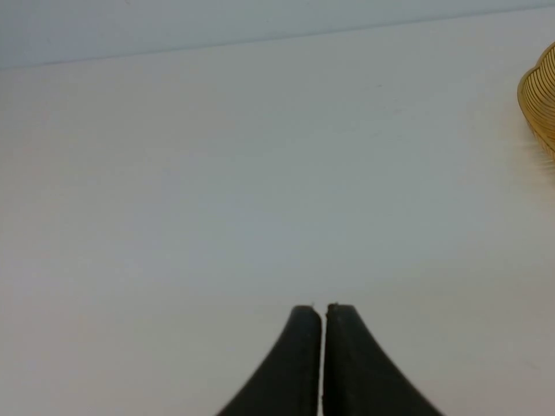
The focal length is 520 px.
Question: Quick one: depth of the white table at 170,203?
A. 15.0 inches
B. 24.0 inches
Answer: A

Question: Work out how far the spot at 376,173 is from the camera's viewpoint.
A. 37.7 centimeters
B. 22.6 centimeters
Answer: A

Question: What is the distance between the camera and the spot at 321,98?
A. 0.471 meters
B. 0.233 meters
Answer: A

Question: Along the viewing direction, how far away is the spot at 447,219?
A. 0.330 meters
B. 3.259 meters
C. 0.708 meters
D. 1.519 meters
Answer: A

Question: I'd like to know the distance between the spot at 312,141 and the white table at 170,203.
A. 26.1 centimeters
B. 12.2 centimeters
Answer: B

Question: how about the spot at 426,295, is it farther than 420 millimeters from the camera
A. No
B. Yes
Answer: A

